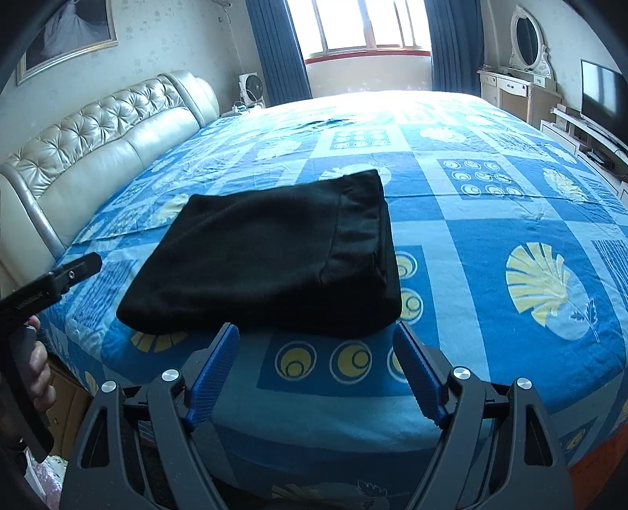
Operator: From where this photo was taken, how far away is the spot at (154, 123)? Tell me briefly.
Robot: Around 96.6 centimeters.
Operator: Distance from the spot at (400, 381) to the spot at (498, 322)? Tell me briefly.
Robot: ~10.4 centimeters
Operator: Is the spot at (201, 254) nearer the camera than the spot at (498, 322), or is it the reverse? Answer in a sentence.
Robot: It's the spot at (498, 322).
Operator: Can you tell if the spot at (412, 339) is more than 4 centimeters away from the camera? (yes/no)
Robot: yes
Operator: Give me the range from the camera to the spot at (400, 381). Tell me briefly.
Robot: Close to 15.3 centimeters.
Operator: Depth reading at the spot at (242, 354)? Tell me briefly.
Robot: Estimated at 19.4 centimeters.
